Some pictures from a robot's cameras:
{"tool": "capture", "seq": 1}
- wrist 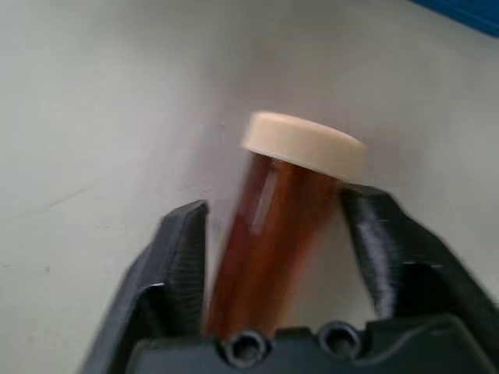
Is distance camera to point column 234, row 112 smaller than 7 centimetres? No
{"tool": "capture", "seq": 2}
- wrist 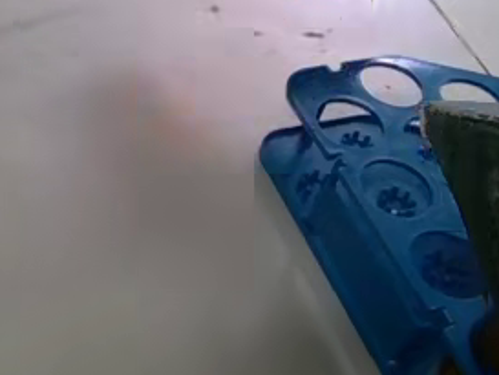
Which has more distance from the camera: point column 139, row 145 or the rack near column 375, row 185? Point column 139, row 145
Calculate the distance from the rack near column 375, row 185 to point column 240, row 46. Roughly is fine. 14 centimetres
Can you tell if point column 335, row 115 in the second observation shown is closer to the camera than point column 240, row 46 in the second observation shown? Yes
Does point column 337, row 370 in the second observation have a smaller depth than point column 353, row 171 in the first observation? No
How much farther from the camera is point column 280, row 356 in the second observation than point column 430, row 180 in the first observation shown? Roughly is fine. 17 centimetres
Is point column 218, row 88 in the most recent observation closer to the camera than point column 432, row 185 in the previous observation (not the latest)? No
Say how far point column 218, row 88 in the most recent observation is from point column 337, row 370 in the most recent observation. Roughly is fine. 15 centimetres
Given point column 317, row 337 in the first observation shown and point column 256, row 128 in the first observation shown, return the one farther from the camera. Point column 256, row 128 in the first observation shown
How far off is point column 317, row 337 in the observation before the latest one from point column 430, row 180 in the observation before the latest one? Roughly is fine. 7 centimetres
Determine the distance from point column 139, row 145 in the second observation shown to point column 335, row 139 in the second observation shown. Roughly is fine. 9 centimetres
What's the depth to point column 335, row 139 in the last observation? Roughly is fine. 28 centimetres
